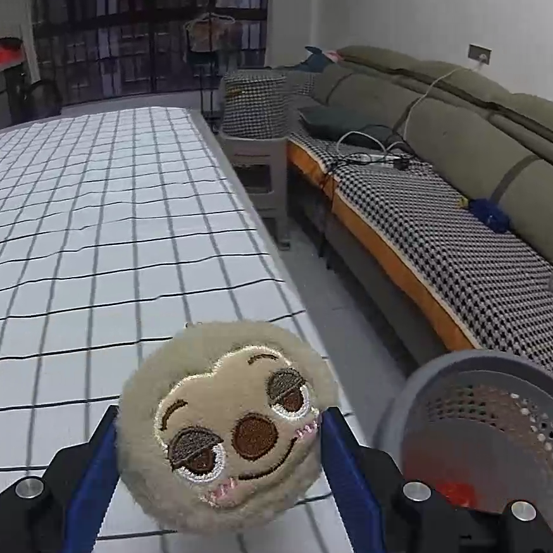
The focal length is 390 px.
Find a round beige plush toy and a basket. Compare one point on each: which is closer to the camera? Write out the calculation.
Round beige plush toy: pixel (224, 429), depth ≈ 10.2 cm
Basket: pixel (508, 436), depth ≈ 32.3 cm
Depths: 10.2 < 32.3
Closer to the camera: round beige plush toy
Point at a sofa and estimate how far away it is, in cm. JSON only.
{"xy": [539, 176], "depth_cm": 97.4}
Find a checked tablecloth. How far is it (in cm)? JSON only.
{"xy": [2, 285], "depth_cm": 33.3}
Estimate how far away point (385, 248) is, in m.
1.052
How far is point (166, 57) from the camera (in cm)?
308.1
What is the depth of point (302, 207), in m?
1.681
